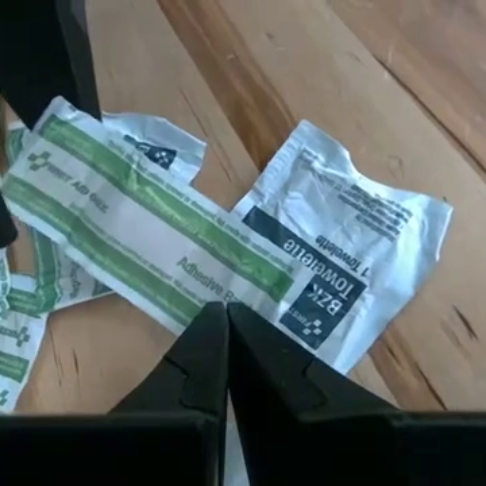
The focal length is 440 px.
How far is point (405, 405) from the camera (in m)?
0.096
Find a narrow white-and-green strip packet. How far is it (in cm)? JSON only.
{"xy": [176, 254], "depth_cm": 11.5}
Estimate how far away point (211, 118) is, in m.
0.137
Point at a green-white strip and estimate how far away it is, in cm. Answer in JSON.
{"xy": [161, 200], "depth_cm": 11.5}
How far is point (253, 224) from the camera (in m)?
0.120
